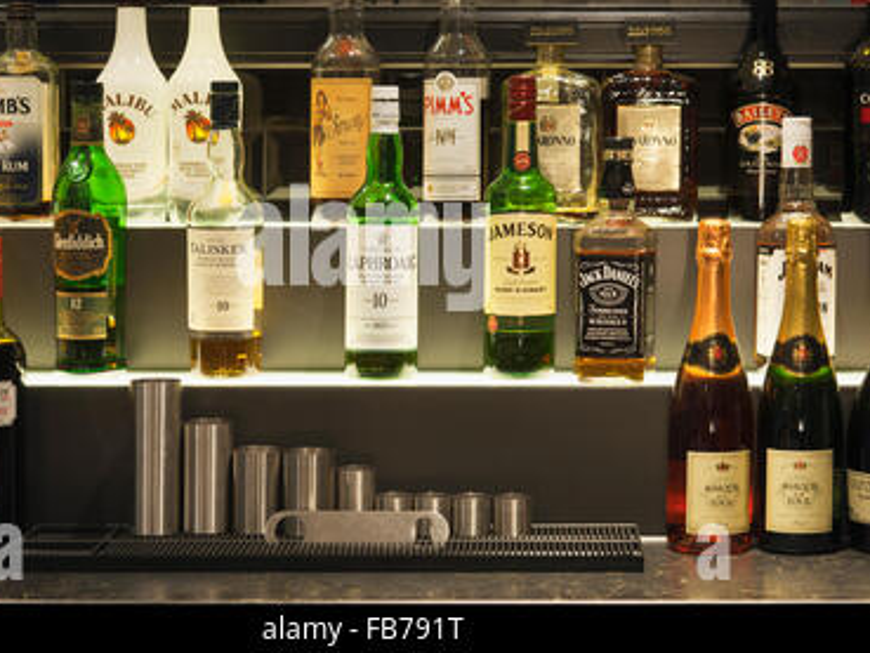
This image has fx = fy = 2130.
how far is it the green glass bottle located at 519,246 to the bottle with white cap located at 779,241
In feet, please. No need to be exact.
1
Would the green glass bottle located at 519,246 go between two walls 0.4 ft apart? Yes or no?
yes
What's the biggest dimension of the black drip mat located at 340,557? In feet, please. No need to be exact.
2
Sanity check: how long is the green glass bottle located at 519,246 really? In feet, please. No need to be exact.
1
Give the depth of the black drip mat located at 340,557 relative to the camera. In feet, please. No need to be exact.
6
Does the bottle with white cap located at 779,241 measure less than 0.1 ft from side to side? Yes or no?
no
